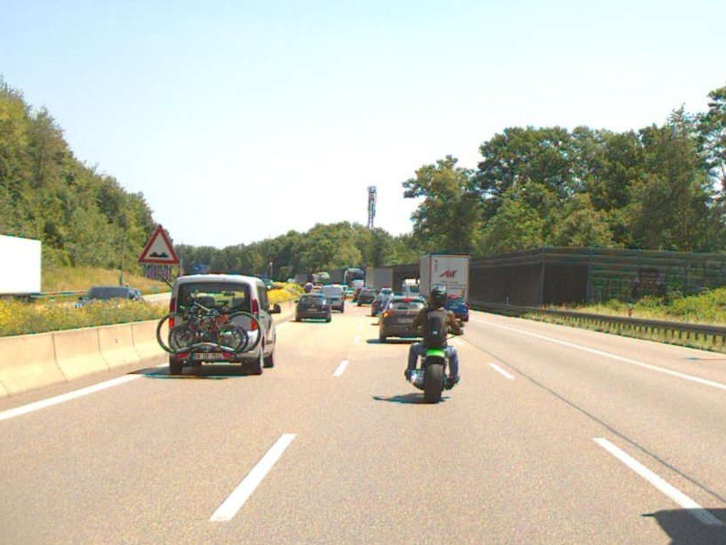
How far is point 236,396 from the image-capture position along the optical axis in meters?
21.8

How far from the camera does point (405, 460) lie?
13.4 m

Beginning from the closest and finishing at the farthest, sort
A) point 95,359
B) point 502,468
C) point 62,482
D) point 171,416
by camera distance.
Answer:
1. point 62,482
2. point 502,468
3. point 171,416
4. point 95,359

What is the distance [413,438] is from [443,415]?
3.32m

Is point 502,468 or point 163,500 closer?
point 163,500

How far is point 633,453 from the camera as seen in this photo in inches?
555

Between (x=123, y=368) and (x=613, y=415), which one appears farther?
(x=123, y=368)

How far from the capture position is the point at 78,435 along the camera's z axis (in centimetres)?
1561

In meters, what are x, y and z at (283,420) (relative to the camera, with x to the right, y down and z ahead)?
(-0.97, 1.75, 17.71)

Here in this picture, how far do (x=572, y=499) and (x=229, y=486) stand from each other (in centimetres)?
277

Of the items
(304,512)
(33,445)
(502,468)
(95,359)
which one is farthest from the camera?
(95,359)

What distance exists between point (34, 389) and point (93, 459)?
8869mm

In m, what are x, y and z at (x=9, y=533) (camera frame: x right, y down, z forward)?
(-2.26, 1.60, 9.24)

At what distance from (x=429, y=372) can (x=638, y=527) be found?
34.9 ft

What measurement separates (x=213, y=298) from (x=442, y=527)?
16.8 meters

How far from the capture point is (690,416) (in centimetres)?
1897

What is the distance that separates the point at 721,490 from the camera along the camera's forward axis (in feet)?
37.5

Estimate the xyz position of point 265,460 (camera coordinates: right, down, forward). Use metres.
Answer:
(-0.91, 1.67, 13.33)

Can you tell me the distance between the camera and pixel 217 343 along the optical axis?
25920 mm

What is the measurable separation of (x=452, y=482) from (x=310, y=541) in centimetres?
304

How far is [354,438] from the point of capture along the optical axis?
607 inches

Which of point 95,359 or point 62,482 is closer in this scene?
point 62,482

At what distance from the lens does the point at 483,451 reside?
14.2 meters
